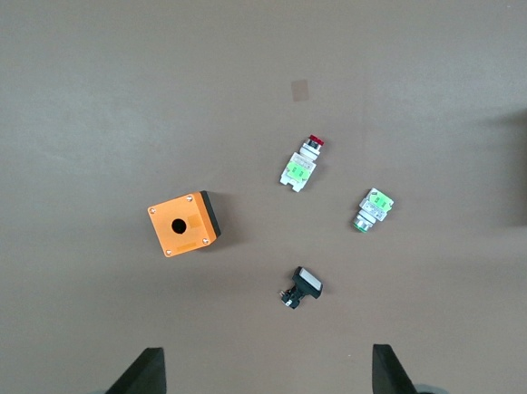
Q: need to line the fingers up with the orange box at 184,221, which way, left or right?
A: left
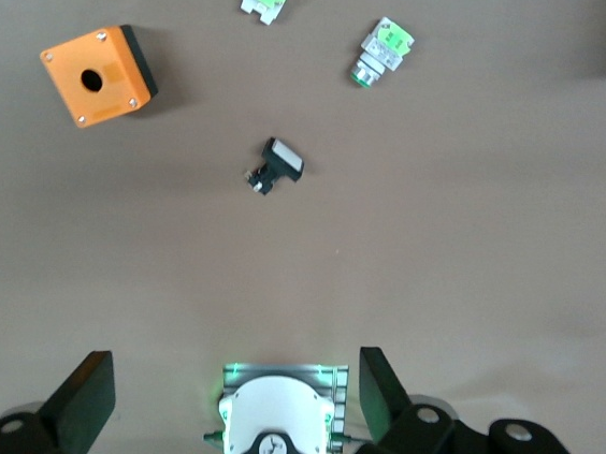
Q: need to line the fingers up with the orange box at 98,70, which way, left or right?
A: left
